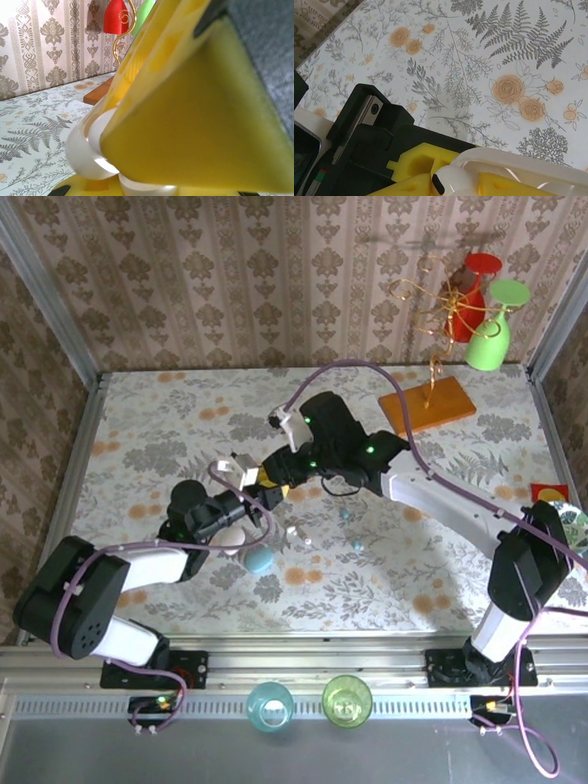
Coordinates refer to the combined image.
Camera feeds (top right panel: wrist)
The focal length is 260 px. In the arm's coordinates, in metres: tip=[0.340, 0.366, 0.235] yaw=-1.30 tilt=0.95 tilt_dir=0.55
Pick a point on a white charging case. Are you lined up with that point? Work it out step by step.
White charging case: at (549, 184)
Where the gripper would land if it went straight down: (455, 186)
Offset right in the picture: about 0.032 m
Offset up in the picture: about -0.001 m
Picture right, in the arm's axes = (cos(yaw), sin(yaw)) = (cos(-1.30), sin(-1.30)) = (0.267, -0.964)
Picture up, in the arm's axes = (-sin(yaw), cos(yaw)) = (0.964, 0.267)
Move = offset right * picture right + offset up * picture up = 0.032 * (0.267, -0.964) + (-0.001) * (0.964, 0.267) = (0.008, -0.031) m
Target = tip + move = (0.340, 0.366) + (0.008, -0.031) = (0.348, 0.335) m
Length of the move = sqrt(0.008^2 + (-0.031)^2) = 0.032 m
Lined up (within 0.02 m)? 0.032 >= 0.02, so no
